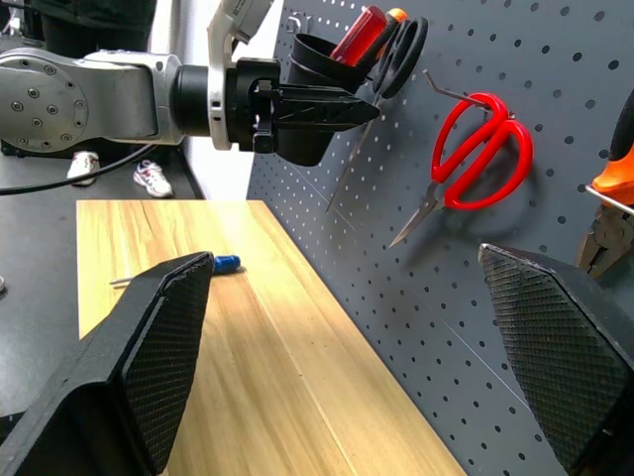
Input: What is the depth value of the blue-handled screwdriver @ (229, 264), in centimetres? A rough figure will do.
Output: 50 cm
Input: What is the depth value of the spot at (177, 208), in centimetres? A rough figure will do.
Output: 62 cm
Input: What is the depth value of the spot at (85, 225), in centimetres? A rough figure will do.
Output: 52 cm
